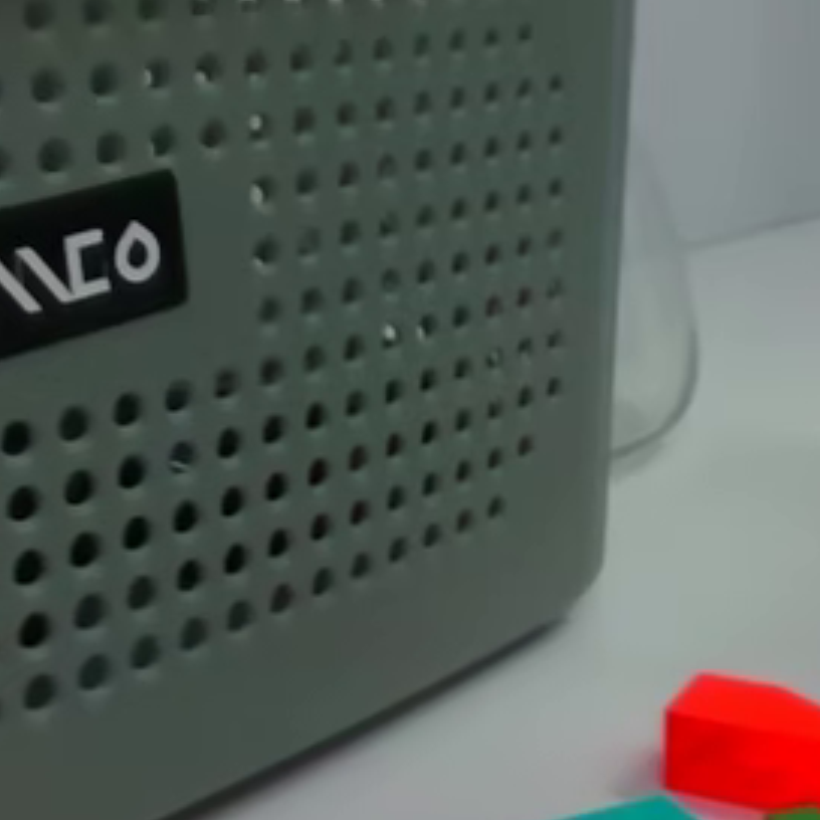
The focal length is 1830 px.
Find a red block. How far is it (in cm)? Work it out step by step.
Pixel: (746, 743)
Opposite edges: (749, 807), (769, 685)
Size in pixels = √((769 − 749)² + (807 − 685)²) = 124 px
Actual size ≈ 2.3 cm
Distance = focal length × actual size / size in pixels = 1830 × 2.3 / 124 = 33.9 cm
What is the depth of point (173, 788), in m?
0.31
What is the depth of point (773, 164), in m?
0.87
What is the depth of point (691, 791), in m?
0.33
